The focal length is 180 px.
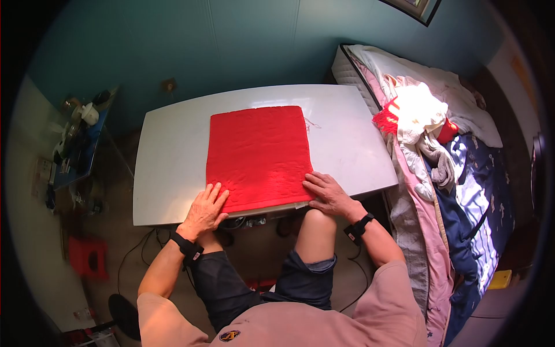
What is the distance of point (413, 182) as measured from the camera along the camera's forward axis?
1.535ft

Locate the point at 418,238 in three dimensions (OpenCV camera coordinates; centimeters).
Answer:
(51.3, 22.1, 44.9)

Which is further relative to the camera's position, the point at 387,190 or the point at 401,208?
the point at 387,190

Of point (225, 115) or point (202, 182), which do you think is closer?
point (202, 182)

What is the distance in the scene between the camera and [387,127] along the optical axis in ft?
1.742

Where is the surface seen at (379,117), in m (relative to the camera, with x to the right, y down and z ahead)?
(0.412, -0.231, 0.578)

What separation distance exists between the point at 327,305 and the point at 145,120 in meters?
0.965

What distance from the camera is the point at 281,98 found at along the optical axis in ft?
5.198

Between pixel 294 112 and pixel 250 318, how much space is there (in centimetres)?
63.2

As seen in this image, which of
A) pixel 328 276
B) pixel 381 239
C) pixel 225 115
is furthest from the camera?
pixel 225 115

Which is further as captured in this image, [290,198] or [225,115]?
[225,115]

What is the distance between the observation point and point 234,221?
0.726 m

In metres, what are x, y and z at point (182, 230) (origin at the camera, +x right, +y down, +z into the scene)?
(-0.222, 0.130, 0.374)

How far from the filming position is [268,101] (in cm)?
155.0

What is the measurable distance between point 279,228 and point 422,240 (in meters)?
0.666

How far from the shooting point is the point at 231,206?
489 mm

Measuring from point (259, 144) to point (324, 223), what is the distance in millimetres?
311

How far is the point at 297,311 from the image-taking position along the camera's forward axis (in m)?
0.307

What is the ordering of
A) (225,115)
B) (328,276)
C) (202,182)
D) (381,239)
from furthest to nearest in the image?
(225,115), (202,182), (328,276), (381,239)

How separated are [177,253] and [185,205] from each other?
19.2cm

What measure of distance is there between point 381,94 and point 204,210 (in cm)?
75.9

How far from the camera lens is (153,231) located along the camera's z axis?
817 mm

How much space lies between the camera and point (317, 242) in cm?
46.0
